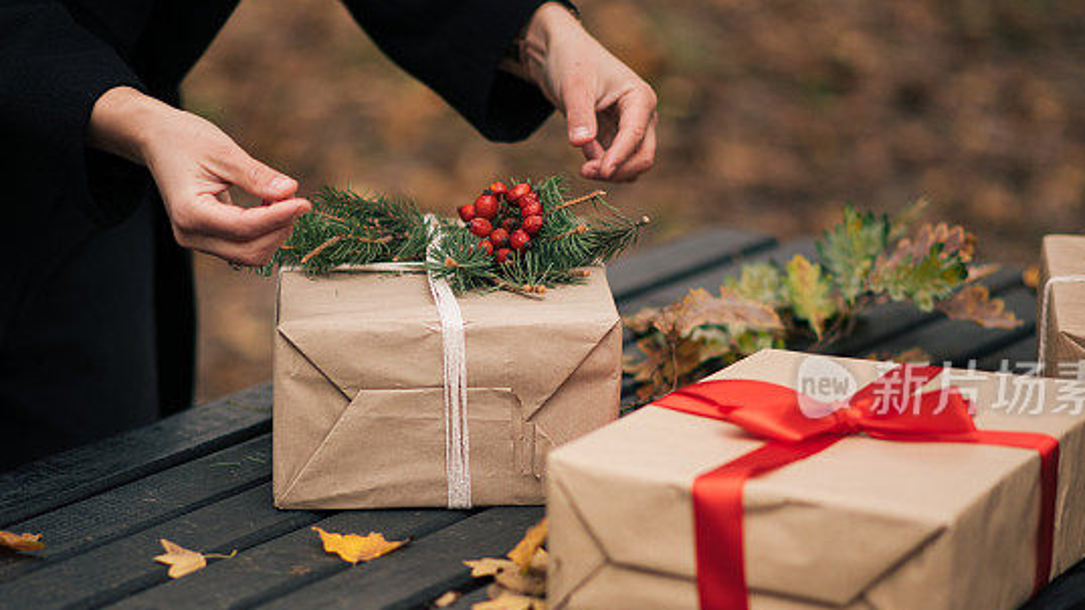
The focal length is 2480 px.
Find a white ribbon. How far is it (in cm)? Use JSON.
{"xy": [449, 364], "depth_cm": 154.5}
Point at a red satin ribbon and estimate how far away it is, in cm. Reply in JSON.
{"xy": [805, 441], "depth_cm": 142.8}
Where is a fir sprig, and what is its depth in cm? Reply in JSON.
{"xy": [455, 245], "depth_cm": 162.3}
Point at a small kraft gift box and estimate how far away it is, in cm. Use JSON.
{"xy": [835, 507], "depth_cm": 133.8}
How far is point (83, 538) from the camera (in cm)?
155.4
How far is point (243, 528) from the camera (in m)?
1.568
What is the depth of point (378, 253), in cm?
166.2
